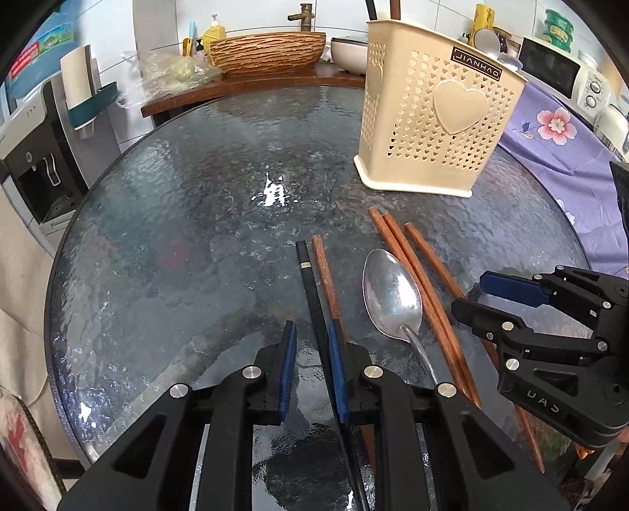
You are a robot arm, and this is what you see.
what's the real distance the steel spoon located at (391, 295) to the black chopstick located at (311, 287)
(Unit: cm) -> 5.0
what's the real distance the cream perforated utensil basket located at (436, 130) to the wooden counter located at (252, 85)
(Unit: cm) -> 58.6
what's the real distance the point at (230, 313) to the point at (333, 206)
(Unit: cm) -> 12.0
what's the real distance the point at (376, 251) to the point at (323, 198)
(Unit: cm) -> 8.1
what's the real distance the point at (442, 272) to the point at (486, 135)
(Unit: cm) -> 14.2
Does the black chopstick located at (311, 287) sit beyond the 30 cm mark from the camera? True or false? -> false
